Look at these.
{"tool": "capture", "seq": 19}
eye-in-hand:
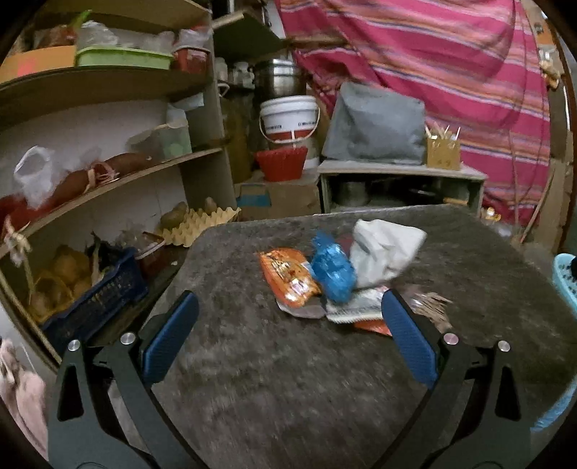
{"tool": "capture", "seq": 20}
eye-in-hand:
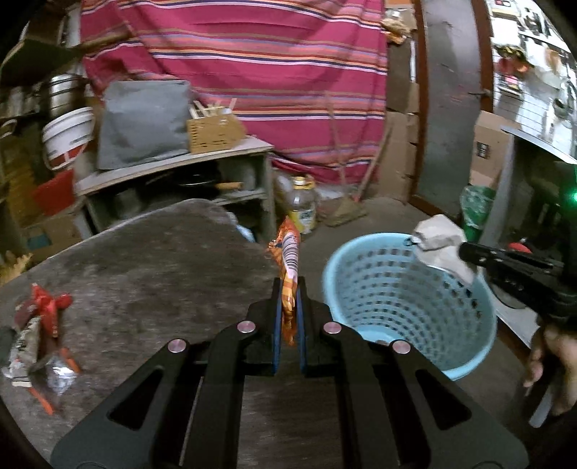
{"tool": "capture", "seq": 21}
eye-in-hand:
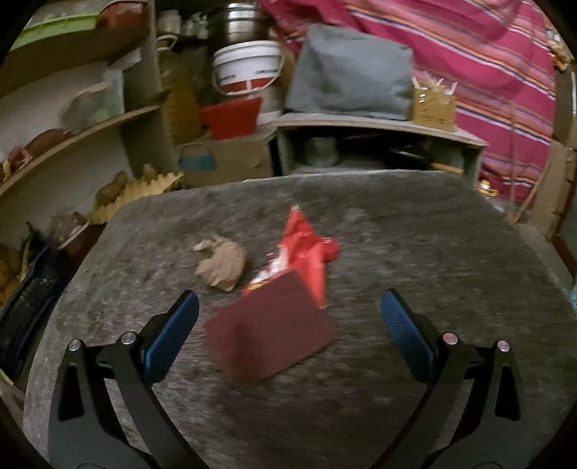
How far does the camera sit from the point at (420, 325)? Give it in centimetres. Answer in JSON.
{"result_cm": 7.3}
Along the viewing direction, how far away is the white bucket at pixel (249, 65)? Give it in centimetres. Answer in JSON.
{"result_cm": 69.5}
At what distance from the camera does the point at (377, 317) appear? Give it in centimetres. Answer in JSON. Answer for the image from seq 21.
{"result_cm": 16.7}
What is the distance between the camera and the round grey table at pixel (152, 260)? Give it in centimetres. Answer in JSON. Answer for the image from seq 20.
{"result_cm": 30.9}
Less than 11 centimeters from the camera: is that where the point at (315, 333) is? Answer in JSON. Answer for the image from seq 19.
{"result": false}
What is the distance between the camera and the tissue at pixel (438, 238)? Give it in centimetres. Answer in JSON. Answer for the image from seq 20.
{"result_cm": 19.6}
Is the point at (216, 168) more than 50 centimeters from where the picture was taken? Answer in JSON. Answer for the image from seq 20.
{"result": true}
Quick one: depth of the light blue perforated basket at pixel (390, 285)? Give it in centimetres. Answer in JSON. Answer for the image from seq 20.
{"result_cm": 37.9}
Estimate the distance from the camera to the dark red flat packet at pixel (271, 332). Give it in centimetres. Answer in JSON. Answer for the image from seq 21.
{"result_cm": 14.4}
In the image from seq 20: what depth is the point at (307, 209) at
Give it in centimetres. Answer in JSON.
{"result_cm": 117.4}
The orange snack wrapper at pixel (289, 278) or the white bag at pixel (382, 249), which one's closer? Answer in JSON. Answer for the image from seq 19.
{"result": "white bag"}
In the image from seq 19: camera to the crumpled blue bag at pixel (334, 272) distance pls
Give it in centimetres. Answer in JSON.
{"result_cm": 22.4}
